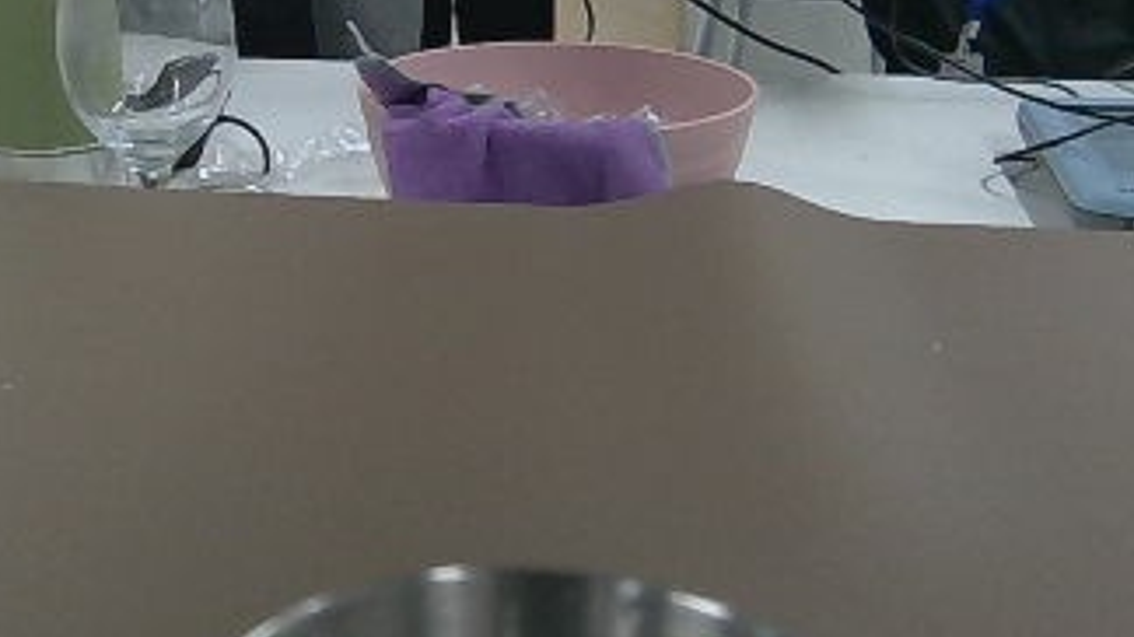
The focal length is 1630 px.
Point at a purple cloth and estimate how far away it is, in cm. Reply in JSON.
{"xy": [453, 152], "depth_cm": 71.5}
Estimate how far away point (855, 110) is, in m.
1.14
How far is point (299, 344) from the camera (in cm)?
46.9
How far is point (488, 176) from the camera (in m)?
0.71
